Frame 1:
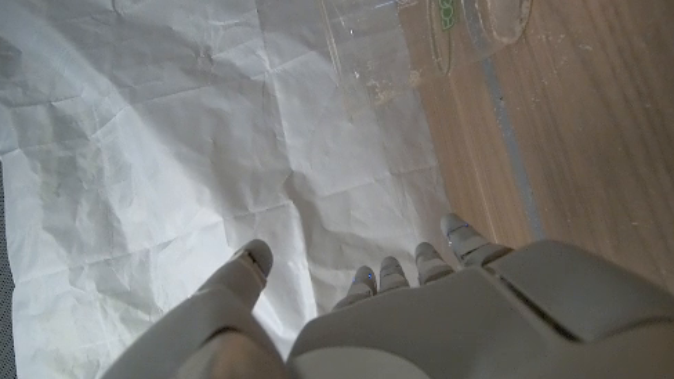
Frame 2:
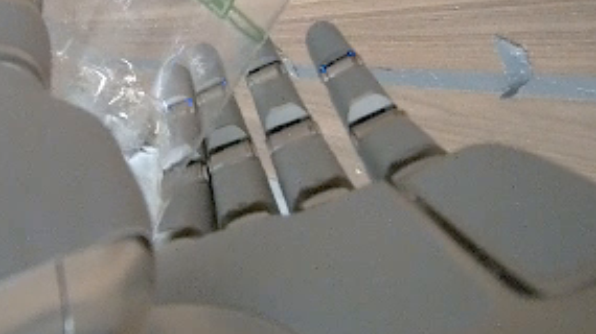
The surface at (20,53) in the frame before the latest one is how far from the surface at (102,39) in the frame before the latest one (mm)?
Measured in 3D, the distance from the surface at (102,39) in the frame before the latest one to the surface at (20,53) in the frame before the latest one is 239 mm.

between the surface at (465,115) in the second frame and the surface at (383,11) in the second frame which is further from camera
Comparing the surface at (465,115) in the second frame with the surface at (383,11) in the second frame, the object at greater depth is the surface at (465,115) in the second frame.

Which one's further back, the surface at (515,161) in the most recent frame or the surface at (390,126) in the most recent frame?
Comparing how far the surface at (515,161) in the most recent frame and the surface at (390,126) in the most recent frame are from the camera, the farther is the surface at (390,126) in the most recent frame.

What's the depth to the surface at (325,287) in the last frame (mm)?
The surface at (325,287) in the last frame appears at a camera distance of 65 mm.

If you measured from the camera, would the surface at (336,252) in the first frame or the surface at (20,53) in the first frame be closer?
Of the surface at (336,252) in the first frame and the surface at (20,53) in the first frame, nearest the camera position is the surface at (336,252) in the first frame.

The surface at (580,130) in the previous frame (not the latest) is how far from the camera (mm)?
The surface at (580,130) in the previous frame (not the latest) lies at roughly 173 mm from the camera.

